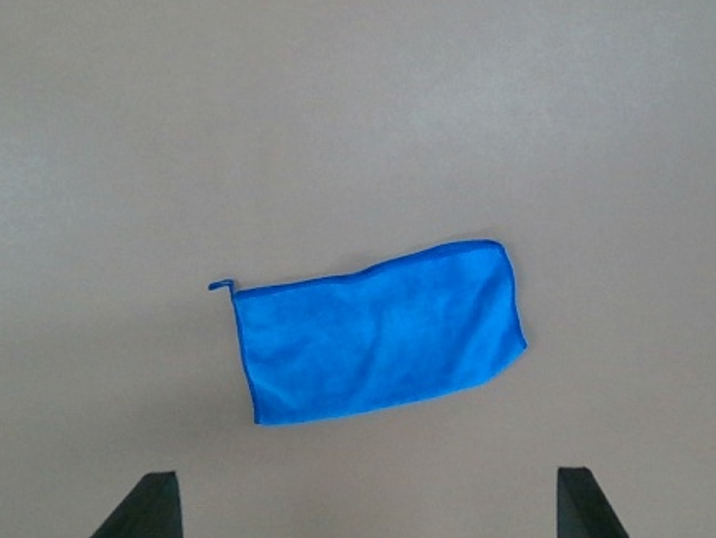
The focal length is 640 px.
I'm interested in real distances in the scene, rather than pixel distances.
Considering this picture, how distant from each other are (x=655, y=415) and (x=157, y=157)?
57.6 cm

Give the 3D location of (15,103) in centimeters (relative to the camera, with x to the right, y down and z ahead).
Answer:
(-34.1, -16.6, 65.9)

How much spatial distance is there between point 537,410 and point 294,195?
33.4 centimetres

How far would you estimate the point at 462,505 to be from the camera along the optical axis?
0.682m

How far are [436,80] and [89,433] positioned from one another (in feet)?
1.694

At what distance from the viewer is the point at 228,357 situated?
0.680m

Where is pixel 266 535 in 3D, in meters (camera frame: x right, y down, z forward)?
(-0.098, 0.287, 0.706)

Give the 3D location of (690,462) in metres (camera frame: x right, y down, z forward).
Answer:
(0.351, 0.206, 0.651)

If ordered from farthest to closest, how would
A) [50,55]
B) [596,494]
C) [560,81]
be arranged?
1. [50,55]
2. [560,81]
3. [596,494]

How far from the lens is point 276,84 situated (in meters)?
0.632

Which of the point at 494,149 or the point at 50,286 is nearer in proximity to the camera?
the point at 494,149

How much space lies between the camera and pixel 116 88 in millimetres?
647

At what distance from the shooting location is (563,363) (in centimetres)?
64.8

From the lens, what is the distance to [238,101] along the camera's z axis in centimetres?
63.9

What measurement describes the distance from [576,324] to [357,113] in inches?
12.13

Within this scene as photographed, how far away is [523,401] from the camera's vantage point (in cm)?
65.8

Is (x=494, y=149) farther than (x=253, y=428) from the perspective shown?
No

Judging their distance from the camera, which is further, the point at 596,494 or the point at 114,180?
the point at 114,180

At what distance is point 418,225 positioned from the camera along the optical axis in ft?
2.103

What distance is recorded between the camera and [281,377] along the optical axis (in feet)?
2.220

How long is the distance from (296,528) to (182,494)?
128 mm

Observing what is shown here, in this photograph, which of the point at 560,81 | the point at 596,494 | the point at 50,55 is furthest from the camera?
the point at 50,55

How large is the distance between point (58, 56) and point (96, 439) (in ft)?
1.300
